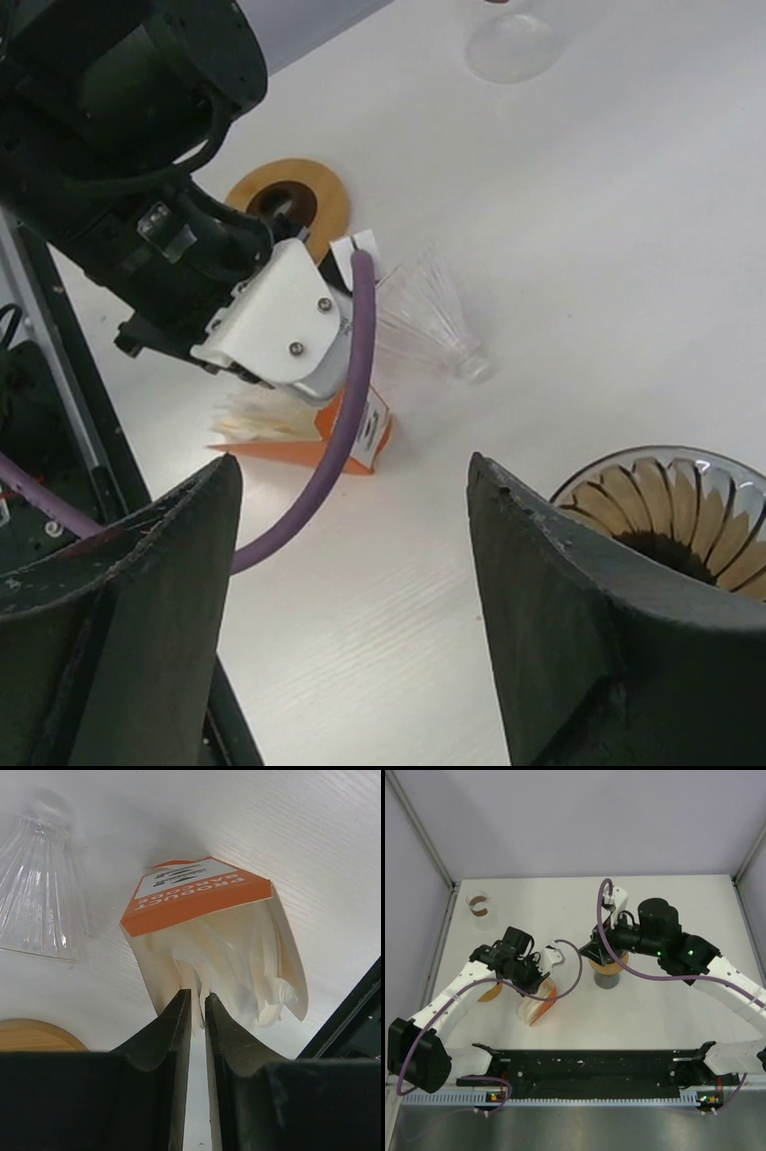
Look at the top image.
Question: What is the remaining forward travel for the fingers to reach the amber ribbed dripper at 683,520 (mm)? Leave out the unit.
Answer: 50

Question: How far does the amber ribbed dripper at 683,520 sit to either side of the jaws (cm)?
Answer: right: 14.1

